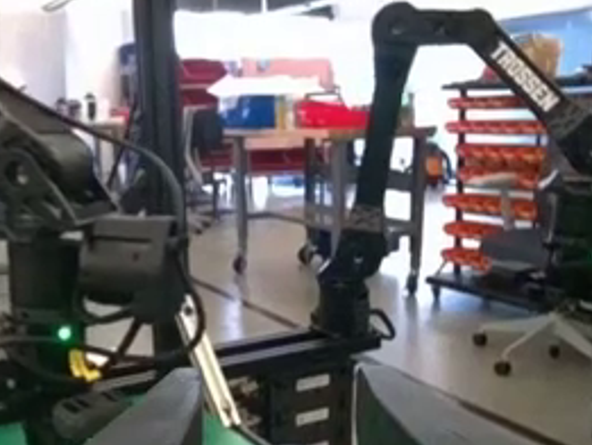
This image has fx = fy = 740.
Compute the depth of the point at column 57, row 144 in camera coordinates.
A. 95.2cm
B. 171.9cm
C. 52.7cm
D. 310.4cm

C

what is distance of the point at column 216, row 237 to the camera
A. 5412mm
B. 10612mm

A

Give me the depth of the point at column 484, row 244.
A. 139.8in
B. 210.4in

A

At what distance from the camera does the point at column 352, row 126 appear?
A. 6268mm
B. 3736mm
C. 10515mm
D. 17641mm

B

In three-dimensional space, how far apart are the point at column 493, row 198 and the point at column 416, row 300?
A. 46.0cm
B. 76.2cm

B

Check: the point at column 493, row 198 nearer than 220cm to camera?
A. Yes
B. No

B

